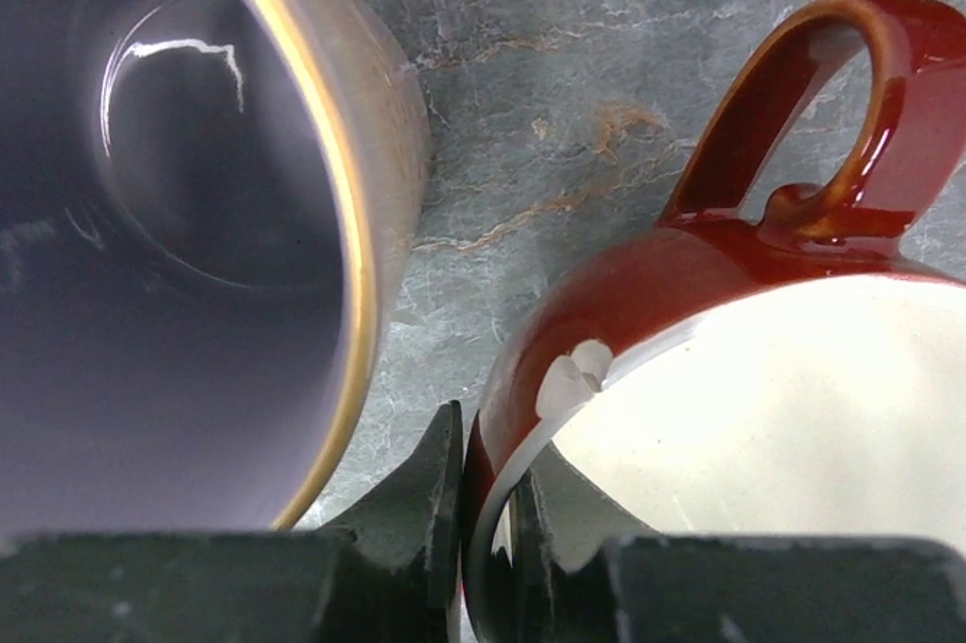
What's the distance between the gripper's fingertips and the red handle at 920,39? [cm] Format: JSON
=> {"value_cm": 10.6}
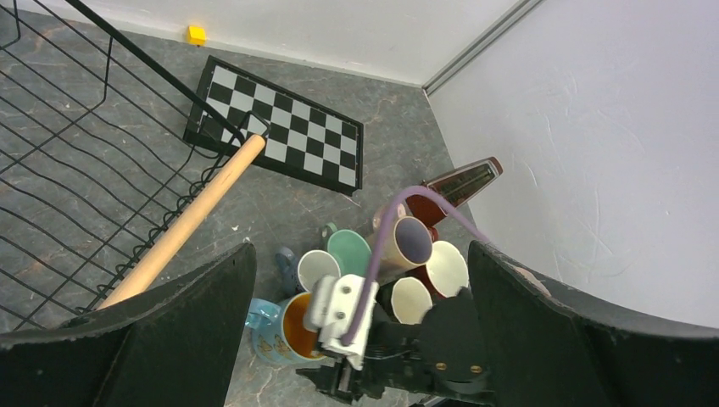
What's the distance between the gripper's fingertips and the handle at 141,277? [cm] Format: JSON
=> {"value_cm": 23.9}
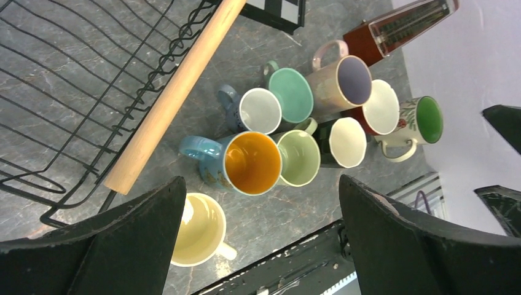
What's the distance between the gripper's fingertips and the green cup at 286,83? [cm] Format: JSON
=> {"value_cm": 35.6}
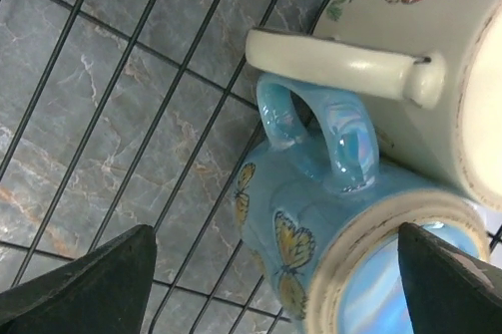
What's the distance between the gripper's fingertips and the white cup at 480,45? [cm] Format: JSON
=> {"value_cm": 9.3}
